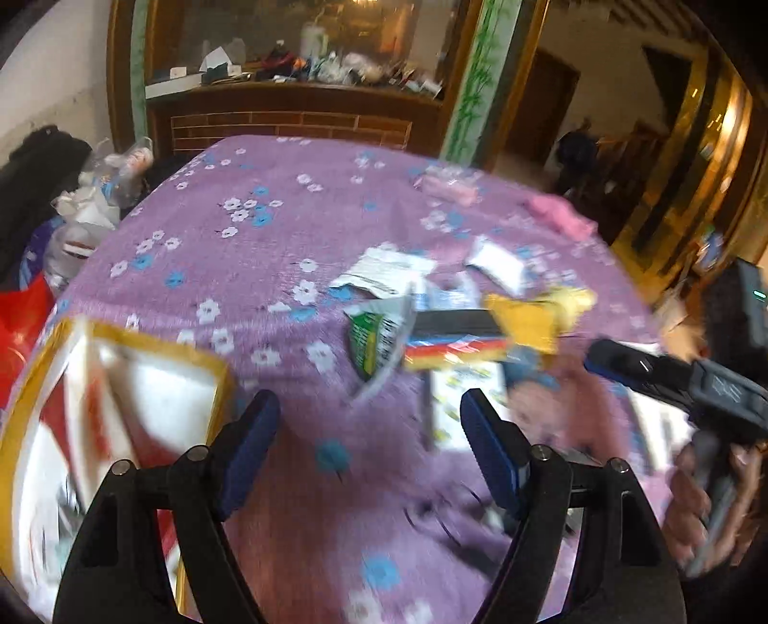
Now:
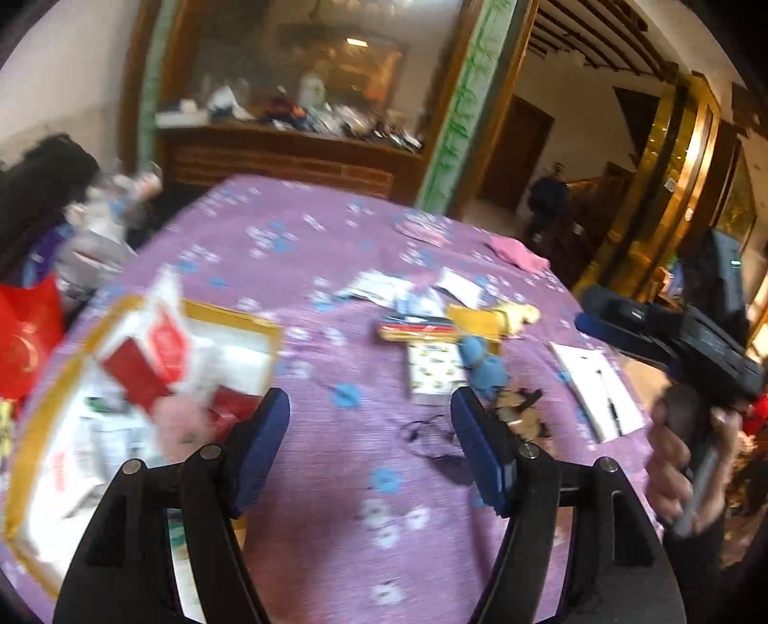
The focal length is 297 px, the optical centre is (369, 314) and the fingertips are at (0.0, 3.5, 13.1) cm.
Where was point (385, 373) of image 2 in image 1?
[392, 411]
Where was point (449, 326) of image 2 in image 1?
[491, 339]
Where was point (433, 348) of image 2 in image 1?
[467, 372]
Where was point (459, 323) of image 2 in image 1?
[503, 327]
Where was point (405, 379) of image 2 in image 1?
[423, 422]
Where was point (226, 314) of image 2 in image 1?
[165, 342]
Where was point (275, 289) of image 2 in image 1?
[246, 282]
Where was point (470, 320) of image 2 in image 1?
[516, 321]
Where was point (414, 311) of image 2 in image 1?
[438, 309]
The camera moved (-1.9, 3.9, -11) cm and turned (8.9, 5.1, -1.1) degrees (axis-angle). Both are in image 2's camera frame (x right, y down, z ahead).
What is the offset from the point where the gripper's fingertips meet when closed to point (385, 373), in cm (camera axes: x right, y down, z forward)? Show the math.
In image 1: (392, 411)
Lens distortion: small
Corrected for the turn = (392, 411) rotated by (-8.9, -5.1, 1.1) degrees = (364, 465)
Disparity in y = 465 - 373 = 92 px
Pixels from centre = 465 - 314 = 151 px
Depth = (focal length × move down - pixels from centre × move ahead) / disparity = (297 × 3.9 - 151 × (-11)) / 92 = (1158.3 - (-1661)) / 92 = 2819.3 / 92 = 30.6 cm
Right of the camera = (x - centre x) × depth / focal length = (385 - 369) × 30.6 / 297 = 1.6 cm
Down from the camera = (y - centre y) × depth / focal length = (373 - 314) × 30.6 / 297 = 6.1 cm
From the fingertips = (right, down, depth) - fingertips = (1.6, 6.1, 30.6) - (0.0, 3.5, 13.1) = (1.6, 2.6, 17.5) cm
Between the fingers? no
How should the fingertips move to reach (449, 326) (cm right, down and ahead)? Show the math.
In image 1: (491, 339)
Lens distortion: small
Corrected for the turn = (491, 339) rotated by (-8.9, -5.1, 1.1) degrees = (463, 387)
Disparity in y = 387 - 326 = 61 px
Pixels from centre = 387 - 314 = 73 px
Depth = (focal length × move down - pixels from centre × move ahead) / disparity = (297 × 3.9 - 73 × (-11)) / 61 = (1158.3 - (-803)) / 61 = 1961.3 / 61 = 32.2 cm
Right of the camera ≈ 8.9 cm
Down from the camera ≈ 1.2 cm
From the fingertips = (right, down, depth) - fingertips = (8.9, 1.2, 32.2) - (0.0, 3.5, 13.1) = (8.9, -2.3, 19.1) cm
Between the fingers? no
